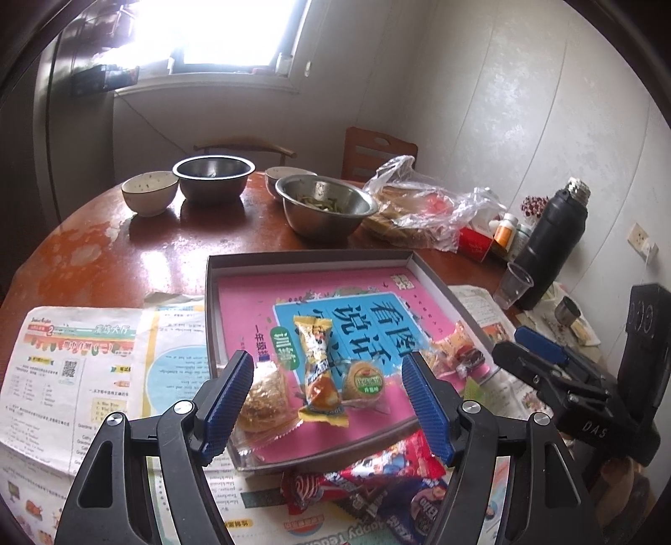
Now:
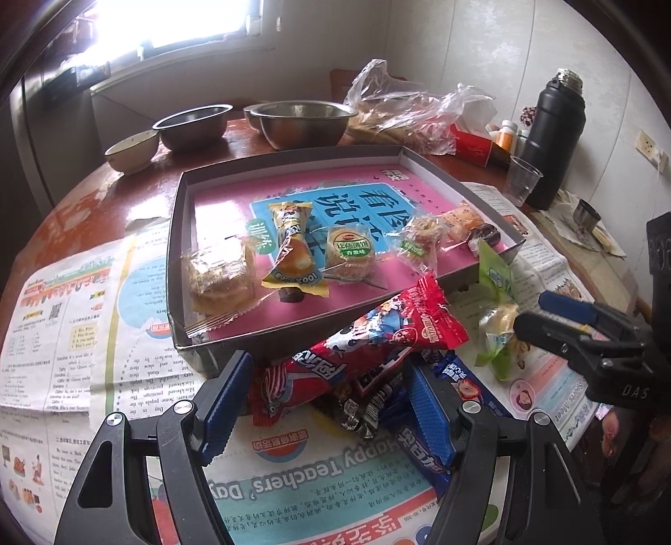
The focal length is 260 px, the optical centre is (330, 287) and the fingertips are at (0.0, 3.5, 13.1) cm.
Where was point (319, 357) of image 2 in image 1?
[346, 479]
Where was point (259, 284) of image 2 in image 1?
[295, 413]
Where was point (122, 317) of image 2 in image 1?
[153, 406]
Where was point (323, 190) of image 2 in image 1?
[339, 299]
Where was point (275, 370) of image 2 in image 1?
[308, 481]
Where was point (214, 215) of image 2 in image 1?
[239, 313]
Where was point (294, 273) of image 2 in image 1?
[324, 407]
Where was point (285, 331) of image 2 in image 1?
[317, 459]
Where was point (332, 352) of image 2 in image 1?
[356, 478]
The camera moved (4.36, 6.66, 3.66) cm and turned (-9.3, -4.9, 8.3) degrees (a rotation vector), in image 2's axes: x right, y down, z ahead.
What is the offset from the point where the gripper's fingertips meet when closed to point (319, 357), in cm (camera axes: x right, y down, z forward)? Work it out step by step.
In image 1: (346, 479)
Lens distortion: too large to triangulate
Depth by eye ≈ 11.4 cm
Right of the camera = (x - centre x) * depth / focal length = (319 - 330) * 11.4 / 260 = -0.5 cm
Down from the camera = (y - centre y) * depth / focal length = (357 - 287) * 11.4 / 260 = 3.1 cm
Offset = (right, down, depth) - fingertips = (-0.5, 3.1, 11.4) - (0.0, 3.5, 13.1) = (-0.5, -0.4, -1.7) cm
If I closed now, would that point be between the fingertips? yes
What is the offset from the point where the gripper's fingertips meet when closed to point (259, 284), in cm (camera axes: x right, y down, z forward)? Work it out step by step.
In image 1: (295, 413)
Lens distortion: too large to triangulate
Depth by eye ≈ 15.2 cm
Right of the camera = (x - centre x) * depth / focal length = (259 - 330) * 15.2 / 260 = -4.2 cm
Down from the camera = (y - centre y) * depth / focal length = (284 - 287) * 15.2 / 260 = -0.2 cm
Offset = (right, down, depth) - fingertips = (-4.2, -0.2, 15.2) - (0.0, 3.5, 13.1) = (-4.2, -3.7, 2.1) cm
If I closed now, would that point be between the fingertips? no
